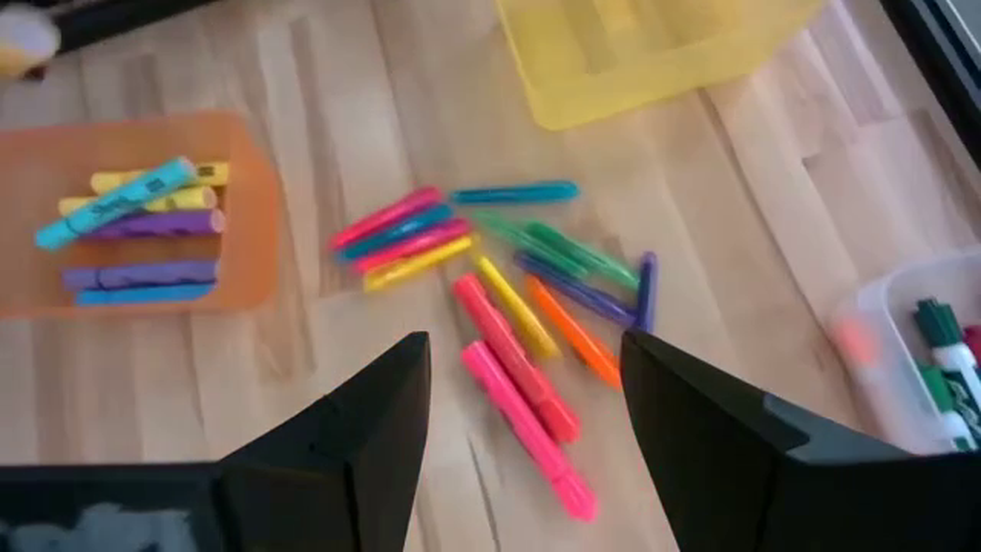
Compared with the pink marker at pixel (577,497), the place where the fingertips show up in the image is higher.
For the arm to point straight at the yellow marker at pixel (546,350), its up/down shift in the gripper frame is 102 mm down.
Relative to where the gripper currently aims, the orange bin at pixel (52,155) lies 327 mm left and 8 mm up.
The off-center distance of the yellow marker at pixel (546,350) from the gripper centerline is 27 mm right.
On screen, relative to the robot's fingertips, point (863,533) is lower.
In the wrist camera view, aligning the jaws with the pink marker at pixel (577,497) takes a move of 42 mm right and 169 mm down.
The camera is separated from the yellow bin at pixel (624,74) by 306 mm.
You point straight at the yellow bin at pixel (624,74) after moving 74 mm right and 62 mm up.
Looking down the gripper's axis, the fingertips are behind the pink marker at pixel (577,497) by 129 mm.
